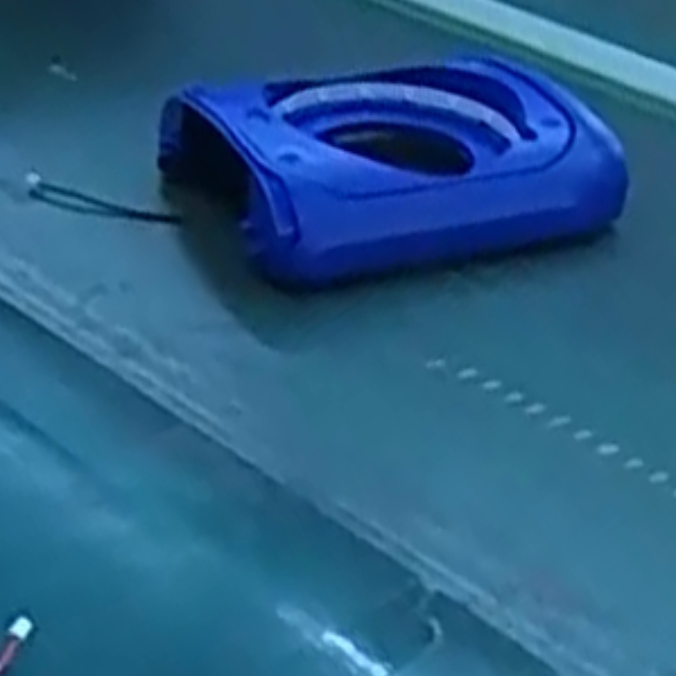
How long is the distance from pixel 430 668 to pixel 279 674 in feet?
0.18

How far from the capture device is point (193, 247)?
32.15 inches

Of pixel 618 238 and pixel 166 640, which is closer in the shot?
pixel 166 640

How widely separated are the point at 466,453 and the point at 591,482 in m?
0.06

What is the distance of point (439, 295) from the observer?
788 millimetres

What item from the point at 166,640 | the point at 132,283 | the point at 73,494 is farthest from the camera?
the point at 132,283

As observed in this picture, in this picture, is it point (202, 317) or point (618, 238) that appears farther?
point (618, 238)

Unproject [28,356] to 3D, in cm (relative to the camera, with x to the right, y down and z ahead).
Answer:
(-13.7, 0.8, 71.9)

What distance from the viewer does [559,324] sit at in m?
0.77

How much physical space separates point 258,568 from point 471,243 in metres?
0.28

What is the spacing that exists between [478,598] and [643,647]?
0.07 meters

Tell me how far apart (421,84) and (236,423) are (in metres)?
0.29

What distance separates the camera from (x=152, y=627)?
1.812 ft

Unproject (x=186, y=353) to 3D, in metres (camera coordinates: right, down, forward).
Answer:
(-0.070, 0.007, 0.742)

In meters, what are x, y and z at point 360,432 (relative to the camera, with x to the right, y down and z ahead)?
(0.010, 0.042, 0.704)

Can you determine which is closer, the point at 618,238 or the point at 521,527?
the point at 521,527

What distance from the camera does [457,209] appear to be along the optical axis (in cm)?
80.6

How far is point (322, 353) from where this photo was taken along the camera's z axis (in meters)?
0.75

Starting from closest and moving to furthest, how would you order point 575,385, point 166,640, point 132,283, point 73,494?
point 166,640
point 73,494
point 575,385
point 132,283

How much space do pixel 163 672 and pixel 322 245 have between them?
0.30 m

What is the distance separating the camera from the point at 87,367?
716mm

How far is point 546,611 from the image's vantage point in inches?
23.21

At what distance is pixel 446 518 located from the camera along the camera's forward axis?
0.65 m
